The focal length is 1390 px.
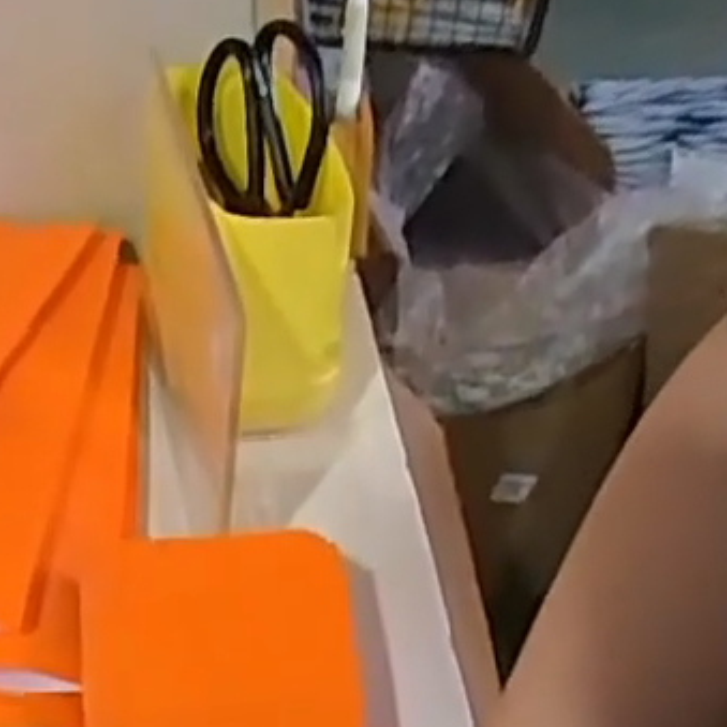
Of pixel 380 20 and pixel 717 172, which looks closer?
pixel 380 20

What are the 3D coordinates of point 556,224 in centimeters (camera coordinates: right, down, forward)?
(17.6, -12.8, 128.3)

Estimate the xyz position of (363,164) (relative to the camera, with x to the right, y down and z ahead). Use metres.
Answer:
(0.000, -0.104, 0.720)

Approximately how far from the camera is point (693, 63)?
2.315 m

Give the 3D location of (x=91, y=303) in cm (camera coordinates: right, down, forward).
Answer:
(-12.7, -2.8, 64.1)

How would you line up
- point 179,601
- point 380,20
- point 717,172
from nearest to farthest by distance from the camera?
point 179,601, point 380,20, point 717,172

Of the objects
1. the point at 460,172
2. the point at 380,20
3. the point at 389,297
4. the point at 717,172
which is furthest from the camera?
the point at 717,172

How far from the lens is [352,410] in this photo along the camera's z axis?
64.2 cm

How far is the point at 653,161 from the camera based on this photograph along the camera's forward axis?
4.695 feet

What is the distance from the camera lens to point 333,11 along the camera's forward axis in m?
0.762

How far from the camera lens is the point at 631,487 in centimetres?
37.3

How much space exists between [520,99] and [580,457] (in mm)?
327

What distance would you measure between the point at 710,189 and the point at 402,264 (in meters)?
0.433

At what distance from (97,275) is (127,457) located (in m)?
0.098

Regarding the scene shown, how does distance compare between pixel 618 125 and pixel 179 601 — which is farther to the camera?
pixel 618 125

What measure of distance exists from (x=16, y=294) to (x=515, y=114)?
2.386ft

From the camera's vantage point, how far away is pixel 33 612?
1.620ft

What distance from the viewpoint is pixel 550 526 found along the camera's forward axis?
1.232m

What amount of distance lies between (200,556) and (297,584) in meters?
0.036

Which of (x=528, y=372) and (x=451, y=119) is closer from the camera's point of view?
(x=528, y=372)

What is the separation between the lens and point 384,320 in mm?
1059

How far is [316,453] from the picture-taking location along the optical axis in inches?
25.06

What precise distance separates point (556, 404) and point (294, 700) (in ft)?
2.424
